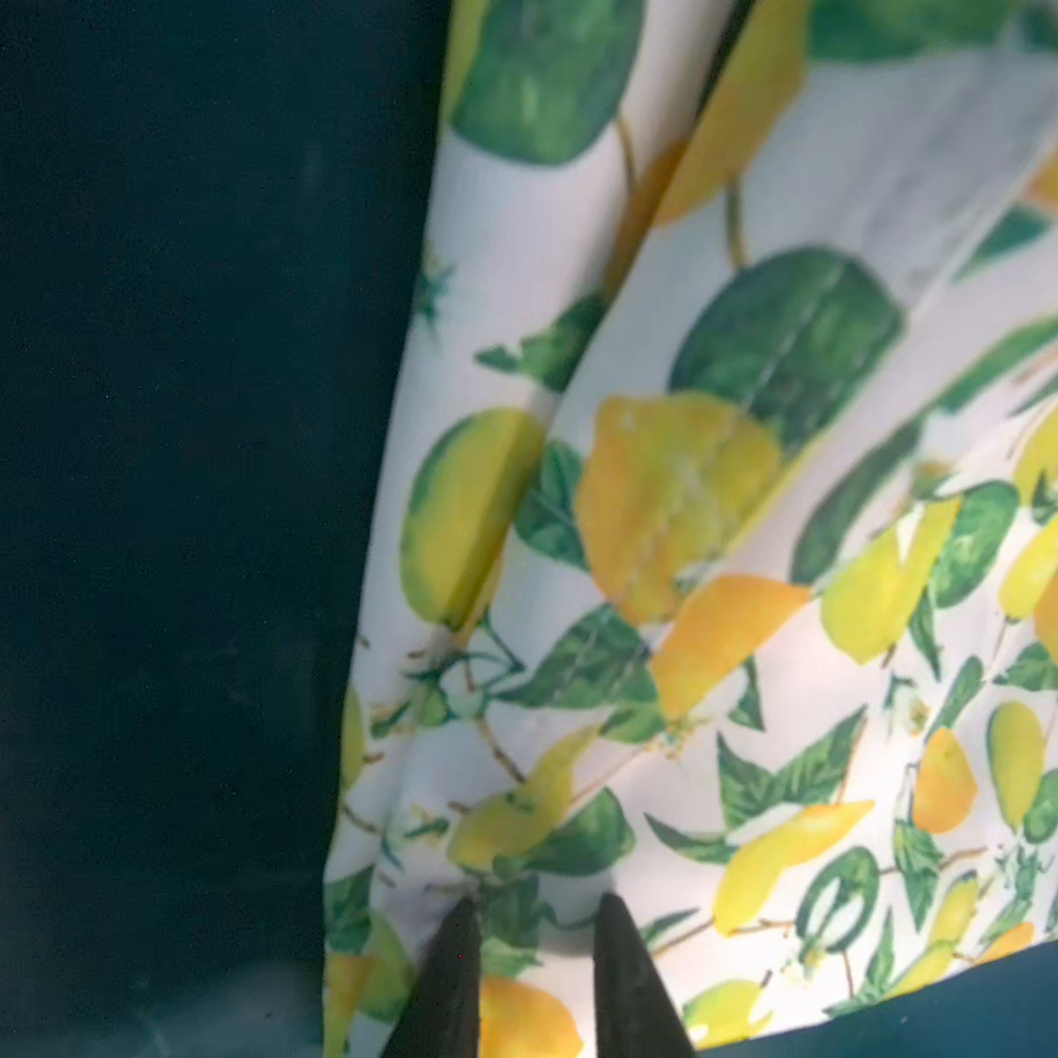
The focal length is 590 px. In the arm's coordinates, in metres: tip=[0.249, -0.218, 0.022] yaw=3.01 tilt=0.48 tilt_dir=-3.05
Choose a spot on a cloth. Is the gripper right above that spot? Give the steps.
Cloth: pixel (808, 795)
Going straight down, the gripper lands at: (541, 884)
Offset right in the image ~ 0.045 m
Offset up in the image ~ 0.008 m
Image right, in the arm's axes = (cos(yaw), sin(yaw)) = (cos(3.01), sin(3.01)) = (-0.991, 0.131)
Image up, in the arm's axes = (-sin(yaw), cos(yaw)) = (-0.131, -0.991)
Move = offset right * image right + offset up * image up = 0.045 * (-0.991, 0.131) + 0.008 * (-0.131, -0.991) = (-0.046, -0.002) m
Target = tip + move = (0.249, -0.218) + (-0.046, -0.002) = (0.203, -0.220) m
Distance to move = sqrt((-0.046)**2 + (-0.002)**2) = 0.046 m
Lined up (within 0.02 m)? 0.046 >= 0.02, so no
